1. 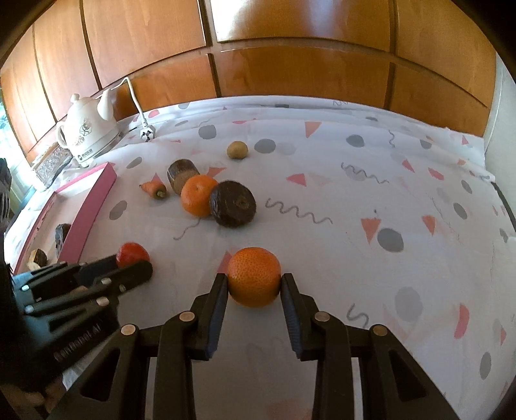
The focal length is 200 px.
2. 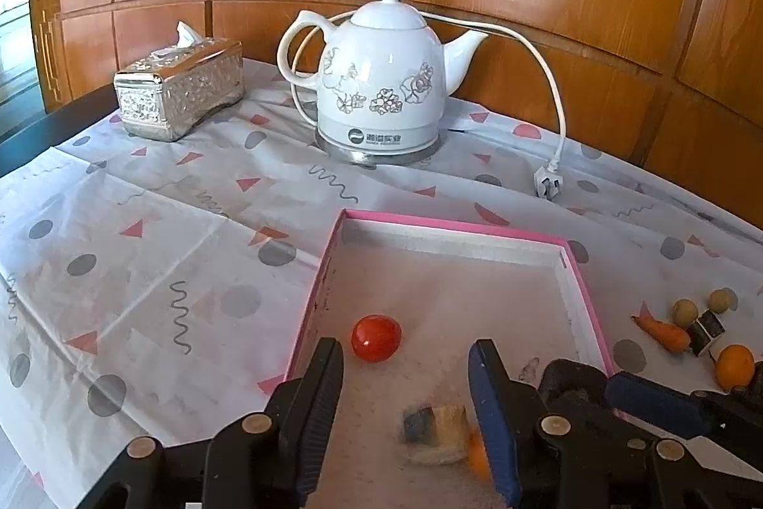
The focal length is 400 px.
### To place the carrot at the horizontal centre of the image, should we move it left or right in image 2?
Left

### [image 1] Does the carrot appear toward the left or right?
Left

